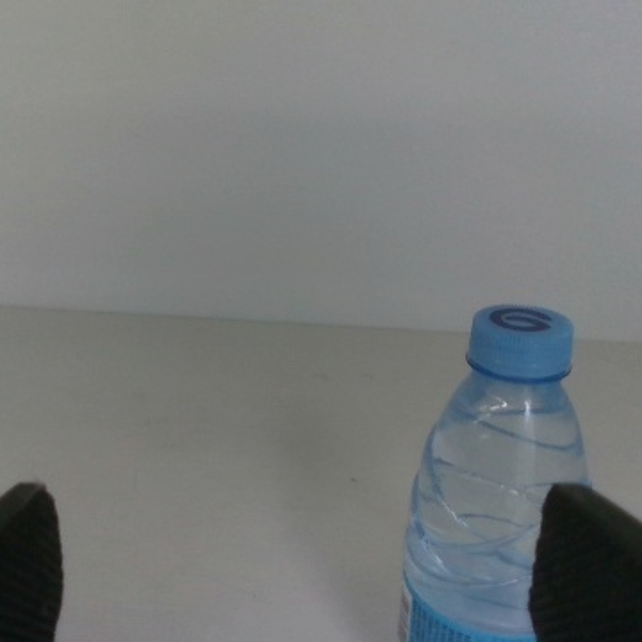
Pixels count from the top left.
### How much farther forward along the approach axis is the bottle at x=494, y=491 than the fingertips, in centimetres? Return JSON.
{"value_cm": 11.7}

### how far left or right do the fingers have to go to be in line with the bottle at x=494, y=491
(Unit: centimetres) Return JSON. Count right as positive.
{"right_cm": 6.7}

